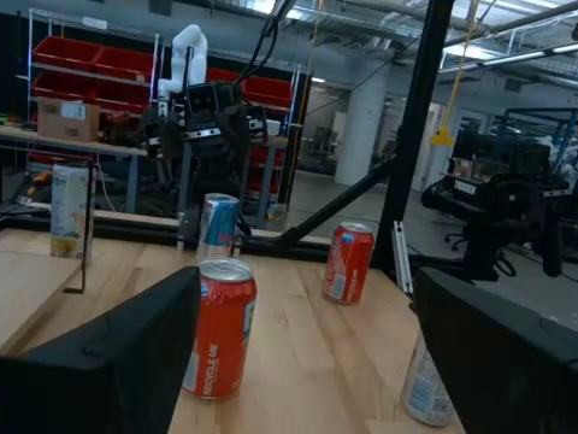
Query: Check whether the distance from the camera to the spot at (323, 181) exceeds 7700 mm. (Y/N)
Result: N
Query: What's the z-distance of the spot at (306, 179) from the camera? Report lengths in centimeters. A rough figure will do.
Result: ~514 cm
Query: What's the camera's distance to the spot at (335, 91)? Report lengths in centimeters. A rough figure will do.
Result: ~500 cm
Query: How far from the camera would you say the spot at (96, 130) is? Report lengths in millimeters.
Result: ~3001 mm
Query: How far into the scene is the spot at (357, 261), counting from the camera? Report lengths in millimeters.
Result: ~605 mm
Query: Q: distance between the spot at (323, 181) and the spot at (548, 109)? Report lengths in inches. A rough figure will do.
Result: ~108 in
